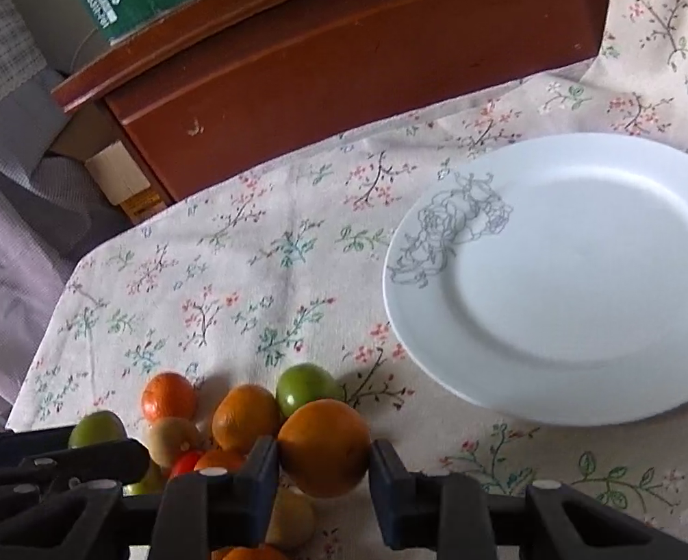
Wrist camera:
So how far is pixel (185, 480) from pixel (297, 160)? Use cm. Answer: 36.0 cm
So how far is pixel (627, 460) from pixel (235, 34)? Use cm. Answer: 36.6 cm
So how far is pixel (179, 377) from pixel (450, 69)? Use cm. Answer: 29.9 cm
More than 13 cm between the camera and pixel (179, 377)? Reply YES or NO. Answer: YES
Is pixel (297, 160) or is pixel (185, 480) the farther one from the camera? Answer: pixel (297, 160)
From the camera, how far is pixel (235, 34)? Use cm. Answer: 35.0 cm
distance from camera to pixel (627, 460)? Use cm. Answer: 16.7 cm
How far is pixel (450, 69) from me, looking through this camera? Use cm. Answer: 37.2 cm
